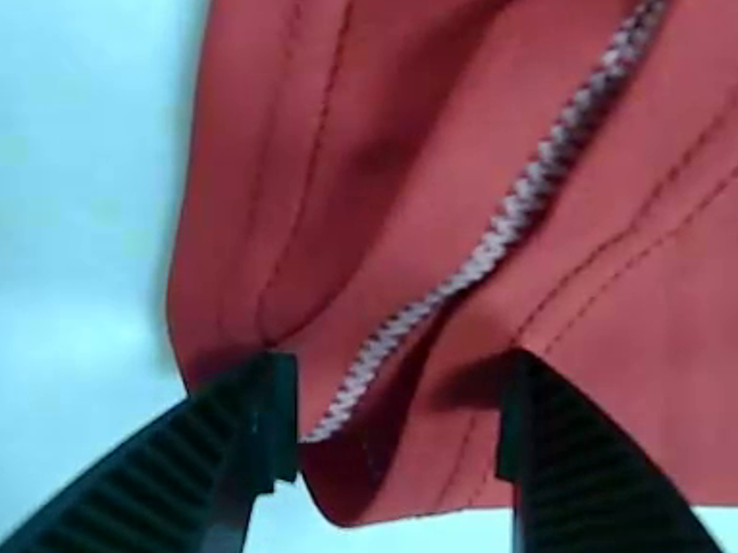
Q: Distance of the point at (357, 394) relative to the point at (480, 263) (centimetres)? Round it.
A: Close to 3cm.
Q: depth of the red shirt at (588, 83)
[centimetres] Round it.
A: 12cm or so.
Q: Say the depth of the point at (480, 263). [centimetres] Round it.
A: I'd estimate 13cm.
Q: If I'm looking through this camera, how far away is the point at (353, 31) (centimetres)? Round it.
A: Roughly 11cm from the viewpoint.
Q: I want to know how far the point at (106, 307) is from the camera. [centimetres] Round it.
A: Its depth is about 14cm.
